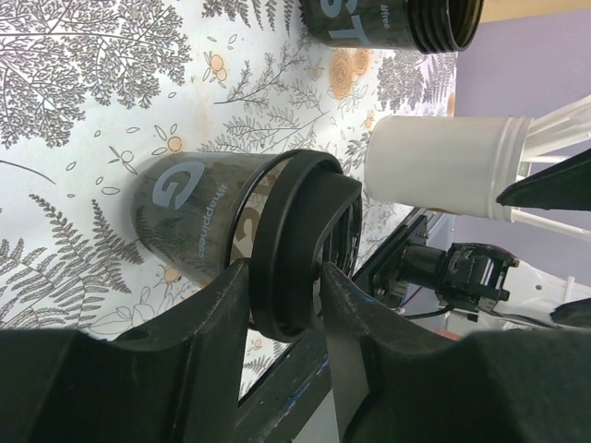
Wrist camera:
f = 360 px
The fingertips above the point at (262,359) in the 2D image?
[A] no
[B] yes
[B] yes
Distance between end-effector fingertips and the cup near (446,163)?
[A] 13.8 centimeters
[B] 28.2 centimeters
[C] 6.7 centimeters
[B] 28.2 centimeters
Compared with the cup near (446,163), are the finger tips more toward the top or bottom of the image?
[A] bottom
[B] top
[A] bottom
